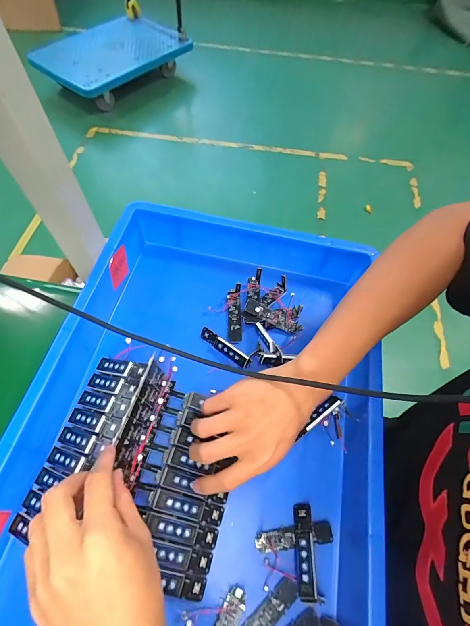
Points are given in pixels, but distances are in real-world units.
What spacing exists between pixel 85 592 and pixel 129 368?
0.197m

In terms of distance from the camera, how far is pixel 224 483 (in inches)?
11.49

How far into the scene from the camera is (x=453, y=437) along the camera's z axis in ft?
0.924

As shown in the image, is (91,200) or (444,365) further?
(91,200)

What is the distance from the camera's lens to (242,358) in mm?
402

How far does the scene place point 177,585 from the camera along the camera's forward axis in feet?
0.972

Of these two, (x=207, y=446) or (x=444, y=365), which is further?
(x=444, y=365)

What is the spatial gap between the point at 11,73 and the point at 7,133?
42 millimetres

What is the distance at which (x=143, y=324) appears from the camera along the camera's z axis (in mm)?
429

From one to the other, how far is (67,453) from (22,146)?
28.7cm

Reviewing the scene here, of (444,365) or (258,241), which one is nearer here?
(258,241)

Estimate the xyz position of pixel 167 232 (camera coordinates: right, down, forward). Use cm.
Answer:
(-10.3, -12.2, 47.8)

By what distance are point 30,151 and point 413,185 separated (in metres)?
2.094

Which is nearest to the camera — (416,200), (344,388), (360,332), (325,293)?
(344,388)

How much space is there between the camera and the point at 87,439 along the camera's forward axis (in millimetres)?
319

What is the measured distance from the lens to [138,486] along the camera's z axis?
0.334 meters

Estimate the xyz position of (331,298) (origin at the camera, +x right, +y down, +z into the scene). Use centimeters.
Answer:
(14.5, -2.2, 47.6)

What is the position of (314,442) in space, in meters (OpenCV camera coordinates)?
(0.092, 0.152, 0.369)

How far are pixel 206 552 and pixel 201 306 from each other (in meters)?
0.286

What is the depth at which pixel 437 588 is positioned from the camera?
24.0 centimetres

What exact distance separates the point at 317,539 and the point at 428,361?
1.185 meters

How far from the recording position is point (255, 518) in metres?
0.340

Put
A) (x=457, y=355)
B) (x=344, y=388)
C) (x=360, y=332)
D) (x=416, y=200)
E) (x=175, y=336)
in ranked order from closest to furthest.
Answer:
1. (x=344, y=388)
2. (x=360, y=332)
3. (x=175, y=336)
4. (x=457, y=355)
5. (x=416, y=200)
